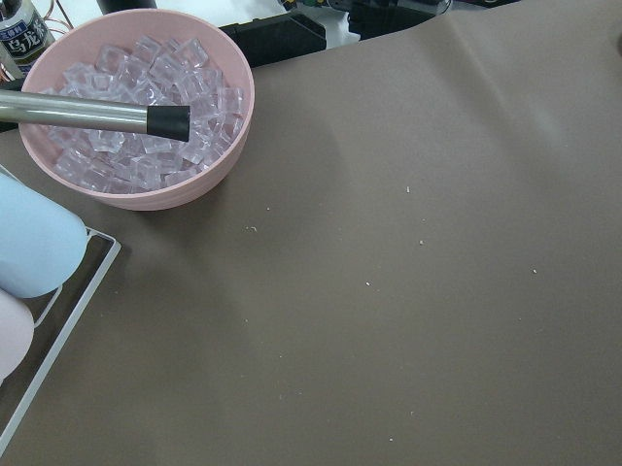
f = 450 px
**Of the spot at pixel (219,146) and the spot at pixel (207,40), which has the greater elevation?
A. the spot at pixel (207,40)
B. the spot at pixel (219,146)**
A

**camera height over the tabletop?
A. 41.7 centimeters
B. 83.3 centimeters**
A

